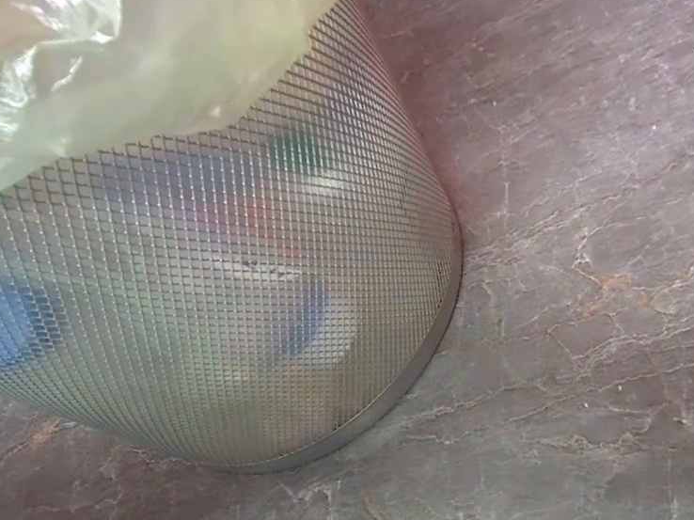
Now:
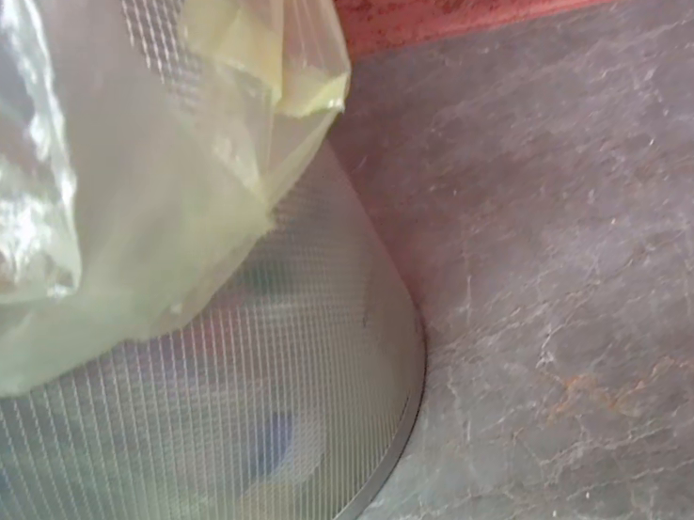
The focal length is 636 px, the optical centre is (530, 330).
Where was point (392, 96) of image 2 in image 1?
[435, 14]
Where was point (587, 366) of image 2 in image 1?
[623, 266]
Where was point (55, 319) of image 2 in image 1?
[100, 86]
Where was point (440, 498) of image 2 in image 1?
[474, 391]
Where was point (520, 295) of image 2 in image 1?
[557, 200]
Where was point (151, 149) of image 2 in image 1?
out of view
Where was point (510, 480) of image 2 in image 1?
[543, 373]
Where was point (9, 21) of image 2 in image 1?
out of view
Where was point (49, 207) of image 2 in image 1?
out of view
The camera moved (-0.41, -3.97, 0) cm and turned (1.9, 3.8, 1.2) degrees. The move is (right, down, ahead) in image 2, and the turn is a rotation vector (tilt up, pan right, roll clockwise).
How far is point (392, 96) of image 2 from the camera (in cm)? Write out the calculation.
Same point in image 1: (435, 14)
Lens distortion: small, but non-square pixels can throw off triangulation
Depth ≈ 48.4 cm
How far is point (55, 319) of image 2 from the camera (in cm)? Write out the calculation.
Same point in image 1: (100, 86)
Lens distortion: small, but non-square pixels can throw off triangulation
Depth ≈ 12.2 cm
